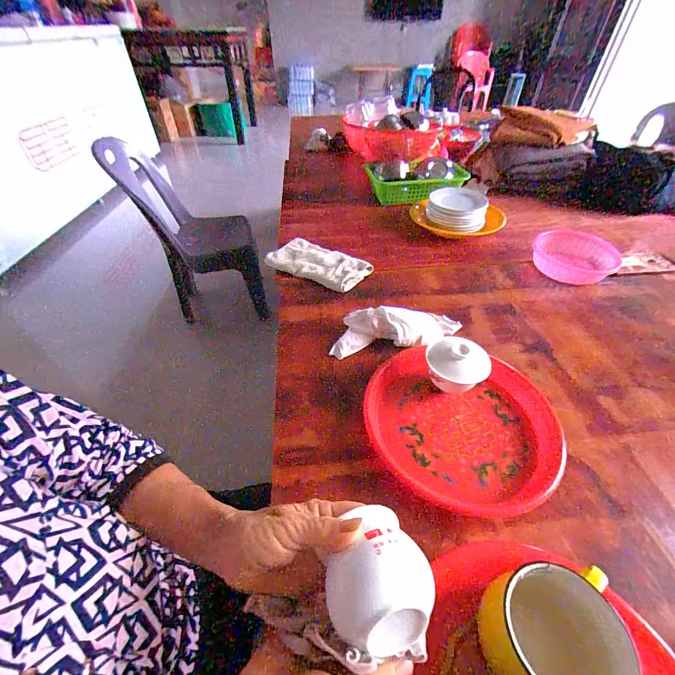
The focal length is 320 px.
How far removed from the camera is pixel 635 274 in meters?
0.719

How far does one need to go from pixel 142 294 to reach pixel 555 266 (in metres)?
2.010

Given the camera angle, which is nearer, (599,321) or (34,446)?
(34,446)

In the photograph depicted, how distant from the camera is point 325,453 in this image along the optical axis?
440 mm

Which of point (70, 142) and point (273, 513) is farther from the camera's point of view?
point (70, 142)

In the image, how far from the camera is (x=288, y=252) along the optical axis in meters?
0.795

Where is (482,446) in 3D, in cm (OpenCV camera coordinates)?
(19.6, 14.6, 43.5)

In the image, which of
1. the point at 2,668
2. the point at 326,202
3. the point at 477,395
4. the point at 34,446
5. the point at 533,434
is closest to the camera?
the point at 2,668

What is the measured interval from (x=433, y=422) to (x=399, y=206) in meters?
0.740

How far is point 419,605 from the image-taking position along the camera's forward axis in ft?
0.657

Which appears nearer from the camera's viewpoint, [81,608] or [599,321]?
[81,608]

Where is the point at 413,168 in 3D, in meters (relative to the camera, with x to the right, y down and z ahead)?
(0.243, -0.539, 1.032)

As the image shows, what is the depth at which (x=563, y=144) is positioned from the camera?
1.007 metres

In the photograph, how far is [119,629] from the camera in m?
0.240

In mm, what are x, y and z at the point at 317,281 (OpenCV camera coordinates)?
(-44, -125, 714)

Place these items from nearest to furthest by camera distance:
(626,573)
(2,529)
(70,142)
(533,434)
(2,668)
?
1. (2,668)
2. (2,529)
3. (626,573)
4. (533,434)
5. (70,142)

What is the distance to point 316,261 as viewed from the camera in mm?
766

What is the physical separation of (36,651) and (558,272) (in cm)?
88.1

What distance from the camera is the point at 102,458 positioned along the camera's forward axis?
0.985ft

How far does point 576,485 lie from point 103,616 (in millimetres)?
489

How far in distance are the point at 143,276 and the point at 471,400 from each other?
204.7 cm

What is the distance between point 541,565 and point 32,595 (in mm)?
366

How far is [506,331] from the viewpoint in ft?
1.977
